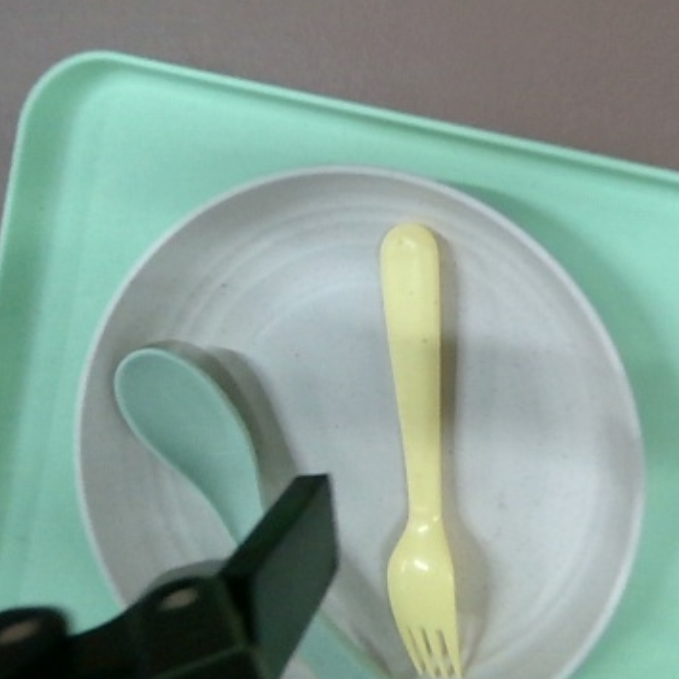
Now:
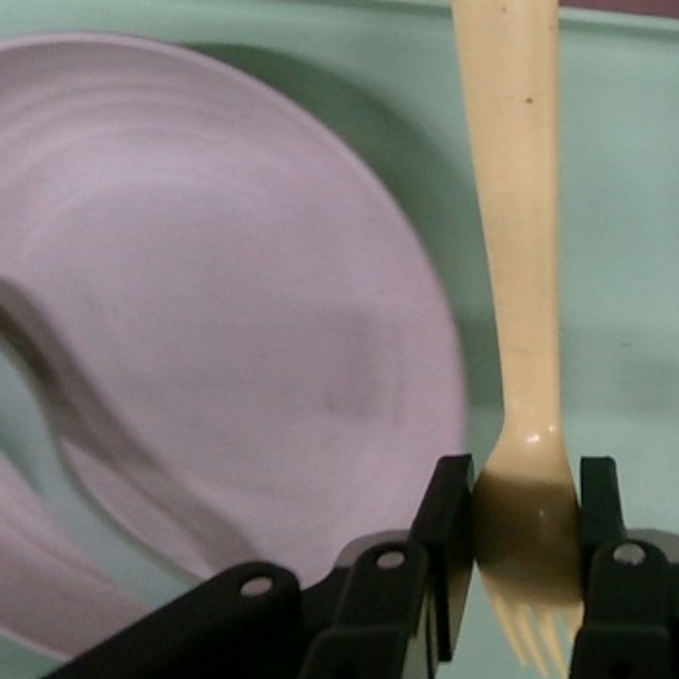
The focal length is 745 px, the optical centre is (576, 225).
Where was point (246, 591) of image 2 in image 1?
on the gripper
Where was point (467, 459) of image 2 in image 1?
on the gripper
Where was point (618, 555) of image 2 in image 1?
on the gripper
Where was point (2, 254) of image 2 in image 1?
[245, 334]
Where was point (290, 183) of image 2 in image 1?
[504, 305]
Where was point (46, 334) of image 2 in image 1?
[265, 408]
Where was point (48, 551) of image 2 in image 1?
hidden
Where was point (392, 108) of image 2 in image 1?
[599, 252]
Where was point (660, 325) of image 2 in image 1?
out of view
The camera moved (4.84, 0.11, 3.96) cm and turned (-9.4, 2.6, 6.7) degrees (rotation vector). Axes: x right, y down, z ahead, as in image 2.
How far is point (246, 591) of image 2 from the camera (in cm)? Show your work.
Match in image 1: it moves with the camera, so can't triangulate
Depth ≈ 10.7 cm
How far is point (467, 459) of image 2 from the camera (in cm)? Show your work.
Match in image 1: it moves with the camera, so can't triangulate
Depth ≈ 15.8 cm
